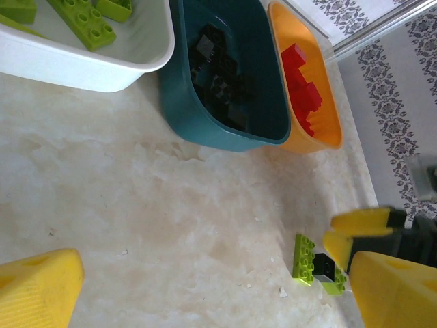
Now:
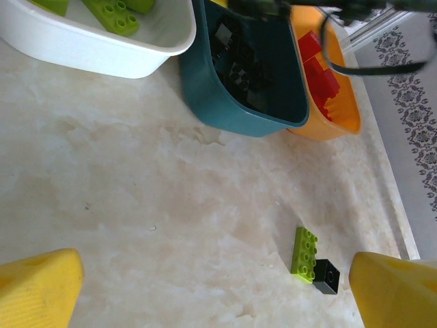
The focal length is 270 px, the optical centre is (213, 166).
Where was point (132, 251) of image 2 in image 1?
[100, 279]
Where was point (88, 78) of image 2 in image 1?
[57, 92]
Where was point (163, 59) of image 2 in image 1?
[138, 75]
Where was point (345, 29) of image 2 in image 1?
[329, 40]
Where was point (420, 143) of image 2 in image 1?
[398, 155]
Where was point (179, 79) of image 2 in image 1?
[158, 92]
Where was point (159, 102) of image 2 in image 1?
[135, 117]
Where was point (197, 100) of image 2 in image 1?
[175, 115]
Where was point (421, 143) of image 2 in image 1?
[399, 155]
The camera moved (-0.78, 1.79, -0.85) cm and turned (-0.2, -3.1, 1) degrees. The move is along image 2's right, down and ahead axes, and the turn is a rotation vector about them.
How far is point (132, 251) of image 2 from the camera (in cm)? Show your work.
Match in image 1: (100, 279)
Lens distortion: small
With the camera's turn undone = (100, 279) rotated by (0.2, 3.1, -1) degrees = (119, 277)
Disparity in y = 277 − 251 = 26 px
Pixels from centre = 277 − 166 = 111 px
Depth = (focal length × move down − pixels from centre × move ahead) ÷ disparity = (270 × 1.79 − 111 × (-0.85)) ÷ 26 = (483.3 − (-94.35)) ÷ 26 = 577.65 ÷ 26 = 22.2 cm
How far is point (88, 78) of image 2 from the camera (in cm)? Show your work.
Match in image 1: (57, 92)
Lens distortion: small
With the camera's turn undone = (57, 92) rotated by (0.2, 3.1, -1) degrees = (75, 96)
Disparity in y = 96 − 78 = 18 px
Pixels from centre = 96 − 166 = -70 px
Depth = (focal length × move down − pixels from centre × move ahead) ÷ disparity = (270 × 1.79 − (-70) × (-0.85)) ÷ 18 = (483.3 − 59.5) ÷ 18 = 423.8 ÷ 18 = 23.5 cm
